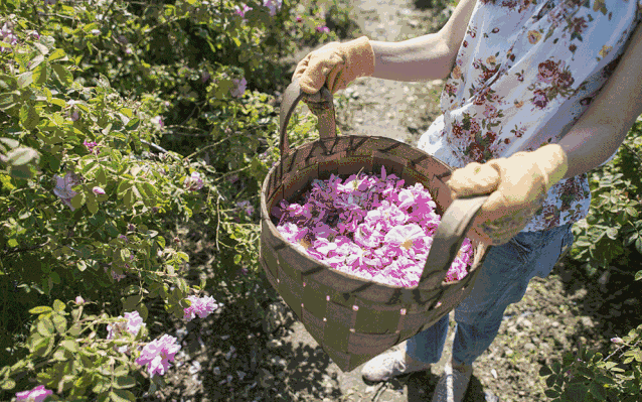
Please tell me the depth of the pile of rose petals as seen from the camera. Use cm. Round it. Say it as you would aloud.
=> Ninety-five centimetres
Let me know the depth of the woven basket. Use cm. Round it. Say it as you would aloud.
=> Seventy-six centimetres
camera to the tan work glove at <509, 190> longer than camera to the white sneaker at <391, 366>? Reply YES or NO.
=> NO
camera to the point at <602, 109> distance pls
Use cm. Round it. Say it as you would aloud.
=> Eighty-five centimetres
